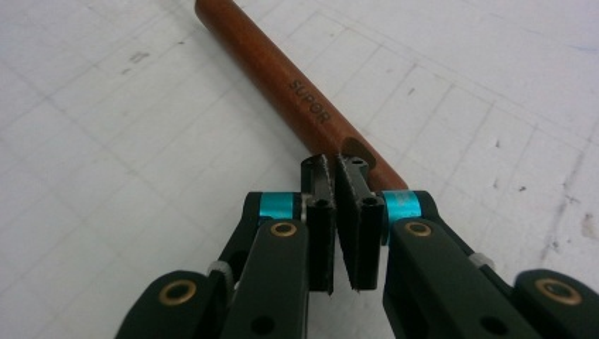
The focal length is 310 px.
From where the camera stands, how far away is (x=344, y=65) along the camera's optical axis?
0.14 metres

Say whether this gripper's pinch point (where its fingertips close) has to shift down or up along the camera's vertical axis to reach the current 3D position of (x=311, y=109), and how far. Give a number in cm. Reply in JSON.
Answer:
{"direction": "up", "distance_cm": 2.7}

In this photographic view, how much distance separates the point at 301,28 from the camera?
0.508 feet

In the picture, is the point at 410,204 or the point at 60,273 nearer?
the point at 410,204

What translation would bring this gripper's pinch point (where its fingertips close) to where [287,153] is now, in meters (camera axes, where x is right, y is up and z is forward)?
(-0.014, 0.013, 0.012)

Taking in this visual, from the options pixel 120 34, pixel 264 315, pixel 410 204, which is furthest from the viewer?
pixel 120 34

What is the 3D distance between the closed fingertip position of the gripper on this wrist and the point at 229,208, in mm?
36

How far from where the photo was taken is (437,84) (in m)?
0.14

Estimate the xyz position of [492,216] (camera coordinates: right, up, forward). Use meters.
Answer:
(0.072, -0.018, 0.115)

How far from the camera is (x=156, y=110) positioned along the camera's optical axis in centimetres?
13.1

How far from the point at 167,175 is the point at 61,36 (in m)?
0.10

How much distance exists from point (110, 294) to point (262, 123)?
0.268ft

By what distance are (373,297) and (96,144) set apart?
0.12m

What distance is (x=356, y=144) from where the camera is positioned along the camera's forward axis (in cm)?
9.6

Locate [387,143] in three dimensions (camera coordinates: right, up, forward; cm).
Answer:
(3.7, 1.1, 12.7)

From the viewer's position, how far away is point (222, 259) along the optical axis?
0.222 feet

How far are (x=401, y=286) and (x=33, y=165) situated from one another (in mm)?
139

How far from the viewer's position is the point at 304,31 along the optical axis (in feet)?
0.51

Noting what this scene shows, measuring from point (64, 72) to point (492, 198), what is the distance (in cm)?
19.1

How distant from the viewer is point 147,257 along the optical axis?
0.345ft

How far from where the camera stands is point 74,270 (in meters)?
0.10

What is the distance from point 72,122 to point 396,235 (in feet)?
0.45

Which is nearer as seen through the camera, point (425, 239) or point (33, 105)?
point (425, 239)

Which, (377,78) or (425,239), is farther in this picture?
(377,78)

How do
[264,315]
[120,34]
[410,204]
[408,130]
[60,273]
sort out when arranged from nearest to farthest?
[264,315] → [410,204] → [60,273] → [408,130] → [120,34]

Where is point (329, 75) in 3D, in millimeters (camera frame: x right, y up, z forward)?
(14, 43, 142)

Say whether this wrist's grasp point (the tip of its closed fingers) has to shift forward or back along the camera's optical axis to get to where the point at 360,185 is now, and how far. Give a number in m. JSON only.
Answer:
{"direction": "back", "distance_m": 0.034}
